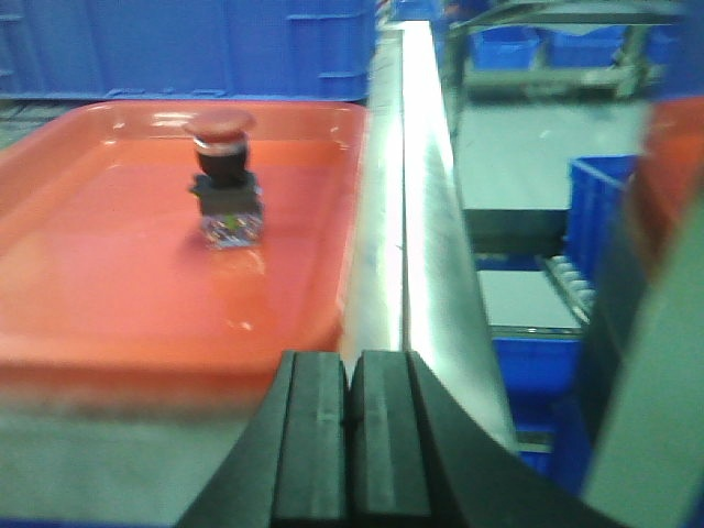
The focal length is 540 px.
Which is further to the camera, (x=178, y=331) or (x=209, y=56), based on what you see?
(x=209, y=56)

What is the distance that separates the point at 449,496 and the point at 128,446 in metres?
0.181

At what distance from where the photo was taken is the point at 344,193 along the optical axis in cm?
32.4

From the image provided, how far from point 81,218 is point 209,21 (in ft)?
0.865

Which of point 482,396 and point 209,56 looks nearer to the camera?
point 482,396

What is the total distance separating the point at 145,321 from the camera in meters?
0.270

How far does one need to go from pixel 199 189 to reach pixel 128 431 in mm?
132

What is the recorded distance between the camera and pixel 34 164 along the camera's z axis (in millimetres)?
380

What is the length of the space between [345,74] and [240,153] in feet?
0.920

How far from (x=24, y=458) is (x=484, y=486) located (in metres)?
0.217

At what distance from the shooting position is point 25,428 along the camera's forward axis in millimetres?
213

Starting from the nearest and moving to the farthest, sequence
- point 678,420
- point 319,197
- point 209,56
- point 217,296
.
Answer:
1. point 678,420
2. point 217,296
3. point 319,197
4. point 209,56

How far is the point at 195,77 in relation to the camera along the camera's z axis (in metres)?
0.555

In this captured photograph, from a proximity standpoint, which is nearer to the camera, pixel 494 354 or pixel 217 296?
pixel 494 354

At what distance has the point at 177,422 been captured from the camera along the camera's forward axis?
0.682 ft

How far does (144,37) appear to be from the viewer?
0.542m

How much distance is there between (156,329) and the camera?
26.5 cm

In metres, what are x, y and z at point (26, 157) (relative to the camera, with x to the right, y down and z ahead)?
(-0.224, -0.061, 0.374)

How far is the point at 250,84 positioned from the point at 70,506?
42.5cm

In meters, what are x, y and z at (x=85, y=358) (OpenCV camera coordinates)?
(-0.098, 0.041, 0.199)

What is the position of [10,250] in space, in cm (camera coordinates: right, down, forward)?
(-20.4, 0.2, 32.3)

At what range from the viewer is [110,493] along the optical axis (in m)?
0.219

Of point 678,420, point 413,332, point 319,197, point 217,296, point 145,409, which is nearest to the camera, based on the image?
point 678,420
